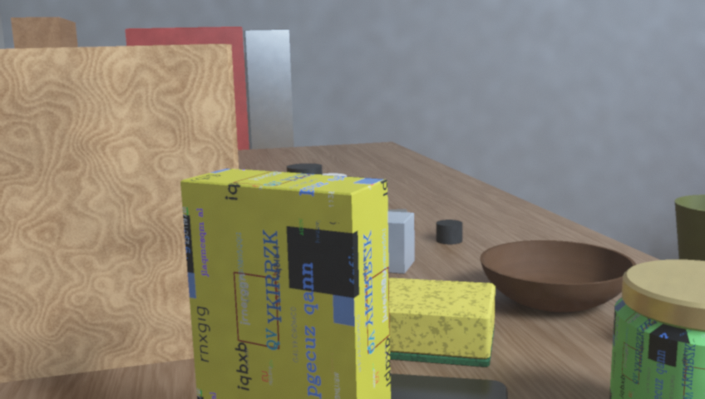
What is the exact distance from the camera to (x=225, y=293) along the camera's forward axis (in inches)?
13.87

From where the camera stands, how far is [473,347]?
1.654ft

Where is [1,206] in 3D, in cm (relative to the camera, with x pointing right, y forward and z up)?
(-24.0, 47.9, -0.5)

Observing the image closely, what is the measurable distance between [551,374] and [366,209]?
0.248 metres

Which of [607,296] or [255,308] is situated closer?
[255,308]

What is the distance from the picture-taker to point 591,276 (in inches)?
25.93

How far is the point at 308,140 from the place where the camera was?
4157 mm

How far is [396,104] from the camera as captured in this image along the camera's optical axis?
156.24 inches

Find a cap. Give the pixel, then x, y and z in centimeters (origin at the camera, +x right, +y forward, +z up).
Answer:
[449, 232], at (11.3, 82.0, -3.8)

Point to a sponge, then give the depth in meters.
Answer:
[441,322], 0.506 meters

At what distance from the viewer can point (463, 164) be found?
12.911 feet

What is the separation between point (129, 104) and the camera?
487 millimetres

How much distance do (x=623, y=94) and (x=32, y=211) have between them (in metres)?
3.586

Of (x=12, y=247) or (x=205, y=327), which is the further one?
(x=12, y=247)

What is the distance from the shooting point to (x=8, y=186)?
0.478m

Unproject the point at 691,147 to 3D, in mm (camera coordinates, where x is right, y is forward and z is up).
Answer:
(1738, 3598, 267)

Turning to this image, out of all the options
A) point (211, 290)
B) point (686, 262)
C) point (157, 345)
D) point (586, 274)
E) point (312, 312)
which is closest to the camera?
point (312, 312)

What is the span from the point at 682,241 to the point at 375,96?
3439 mm

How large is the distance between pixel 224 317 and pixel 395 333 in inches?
7.53
